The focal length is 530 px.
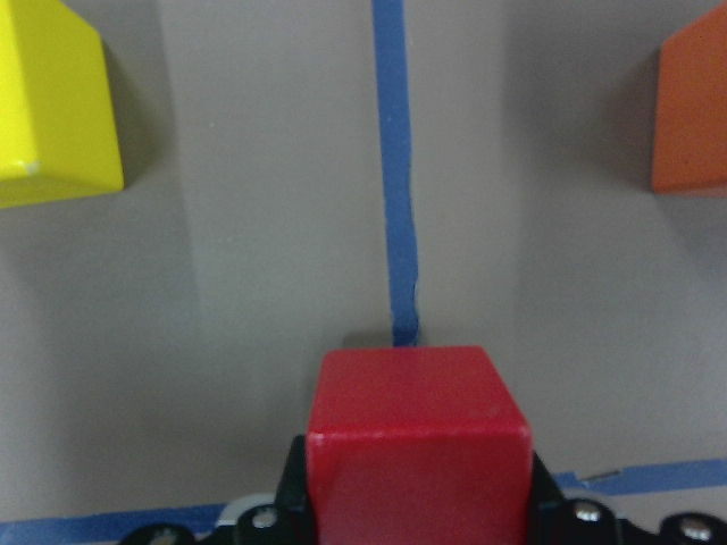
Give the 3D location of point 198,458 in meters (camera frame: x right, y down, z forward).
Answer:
(-0.056, 0.061, 0.174)

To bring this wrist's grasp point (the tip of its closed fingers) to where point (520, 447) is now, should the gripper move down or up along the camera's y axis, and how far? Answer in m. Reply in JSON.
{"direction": "up", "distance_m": 0.019}

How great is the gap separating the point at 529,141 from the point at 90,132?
0.131m

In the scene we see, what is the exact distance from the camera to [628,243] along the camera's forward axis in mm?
174

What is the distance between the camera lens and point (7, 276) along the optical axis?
0.168 m

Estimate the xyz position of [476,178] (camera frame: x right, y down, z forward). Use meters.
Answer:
(0.036, -0.031, 0.171)

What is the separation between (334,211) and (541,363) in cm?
8.5

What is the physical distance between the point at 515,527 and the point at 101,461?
0.434 feet

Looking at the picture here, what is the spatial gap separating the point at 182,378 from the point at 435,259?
92mm

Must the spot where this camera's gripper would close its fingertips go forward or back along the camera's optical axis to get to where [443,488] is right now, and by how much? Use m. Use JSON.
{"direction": "back", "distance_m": 0.041}

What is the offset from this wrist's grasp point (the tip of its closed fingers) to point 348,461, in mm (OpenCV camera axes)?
(-17, -16, -43)

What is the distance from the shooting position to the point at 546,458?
0.178 meters

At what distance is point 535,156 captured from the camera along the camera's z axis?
0.171 m

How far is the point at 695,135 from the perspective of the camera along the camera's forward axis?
15.0 cm

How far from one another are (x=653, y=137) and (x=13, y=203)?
0.656 ft

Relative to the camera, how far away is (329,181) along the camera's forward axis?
0.555ft

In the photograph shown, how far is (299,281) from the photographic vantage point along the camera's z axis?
0.562 feet

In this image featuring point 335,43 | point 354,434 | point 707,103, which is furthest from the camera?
point 335,43

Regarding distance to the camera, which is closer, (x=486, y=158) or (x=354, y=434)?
(x=354, y=434)

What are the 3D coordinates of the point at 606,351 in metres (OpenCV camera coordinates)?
(0.080, 0.026, 0.176)

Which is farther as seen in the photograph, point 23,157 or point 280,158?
point 280,158

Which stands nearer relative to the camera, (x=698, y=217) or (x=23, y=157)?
(x=23, y=157)

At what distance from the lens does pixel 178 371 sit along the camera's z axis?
6.77 inches

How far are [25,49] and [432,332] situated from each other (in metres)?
0.133

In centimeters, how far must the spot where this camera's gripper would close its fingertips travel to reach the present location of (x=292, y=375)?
4.6

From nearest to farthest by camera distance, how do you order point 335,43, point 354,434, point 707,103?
point 354,434 → point 707,103 → point 335,43

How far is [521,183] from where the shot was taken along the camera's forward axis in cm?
17.1
